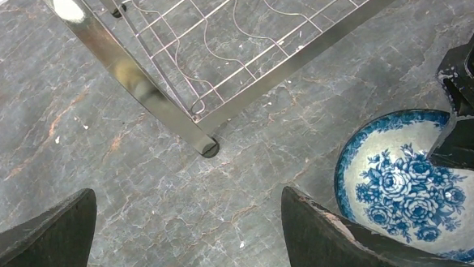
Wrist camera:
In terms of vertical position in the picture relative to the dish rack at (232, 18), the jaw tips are further down.
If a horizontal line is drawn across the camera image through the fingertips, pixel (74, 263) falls below it.
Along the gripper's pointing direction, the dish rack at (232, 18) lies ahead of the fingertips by 31.9 centimeters.
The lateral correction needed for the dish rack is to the right.
